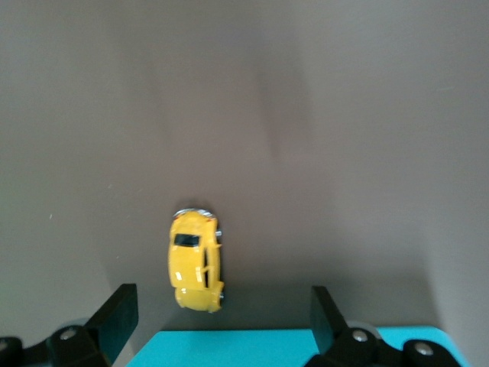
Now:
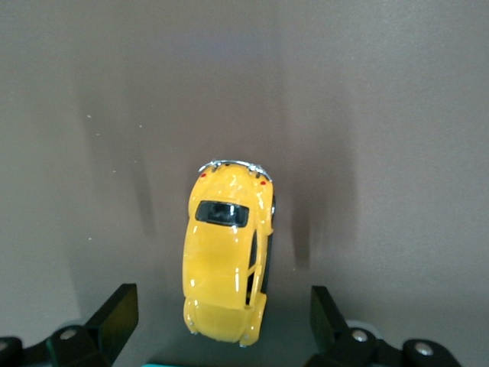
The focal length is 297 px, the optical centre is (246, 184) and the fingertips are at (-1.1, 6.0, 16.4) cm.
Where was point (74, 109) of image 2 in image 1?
[100, 183]
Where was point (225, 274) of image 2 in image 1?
[191, 272]
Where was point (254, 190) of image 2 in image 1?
[204, 225]
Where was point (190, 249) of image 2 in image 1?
[172, 259]
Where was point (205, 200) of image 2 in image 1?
[178, 233]
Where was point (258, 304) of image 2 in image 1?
[215, 287]
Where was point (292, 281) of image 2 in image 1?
[237, 272]
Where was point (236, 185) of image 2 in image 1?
[194, 223]
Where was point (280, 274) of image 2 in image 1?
[230, 269]
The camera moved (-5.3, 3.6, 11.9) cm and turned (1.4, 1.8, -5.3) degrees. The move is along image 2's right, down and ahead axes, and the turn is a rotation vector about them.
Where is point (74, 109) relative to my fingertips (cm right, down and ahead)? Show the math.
Match in image 1: (100, 183)
Lens distortion: small
Without the rotation = (100, 183) rotated by (-1.4, -1.8, 5.3) degrees = (89, 176)
Disparity in y = 176 - 109 = 67 px
Pixels from centre = 176 - 184 = -8 px
Depth = (focal length * move down - pixels from centre * move ahead) / disparity = (297 * 3.6 - (-8) * 11.9) / 67 = (1069.2 - (-95.2)) / 67 = 1164.4 / 67 = 17.4 cm
Right of the camera: about -10.2 cm
Down from the camera: about -4.5 cm
Offset = (right, down, depth) - fingertips = (-10.2, -4.5, 17.4) - (-1.1, 6.0, 16.4) = (-9.1, -10.5, 1.0) cm
Would the fingertips close on that exact spot? no
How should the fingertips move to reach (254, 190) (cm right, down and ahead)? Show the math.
Match in image 1: (204, 225)
Lens distortion: small
Without the rotation = (204, 225) rotated by (-1.4, -1.8, 5.3) degrees = (190, 228)
Disparity in x = 190 - 254 = -64 px
Pixels from centre = 190 - 246 = -56 px
Depth = (focal length * move right - pixels from centre * move ahead) / disparity = (297 * (-5.3) - (-56) * 11.9) / (-64) = (-1574.1 - (-666.4)) / (-64) = -907.7 / (-64) = 14.2 cm
Right of the camera = (x - centre x) * depth / focal length = (254 - 246) * 14.2 / 297 = 0.4 cm
Down from the camera = (y - centre y) * depth / focal length = (190 - 184) * 14.2 / 297 = 0.3 cm
Offset = (right, down, depth) - fingertips = (0.4, 0.3, 14.2) - (-1.1, 6.0, 16.4) = (1.5, -5.7, -2.2) cm
Would the fingertips close on that exact spot? no
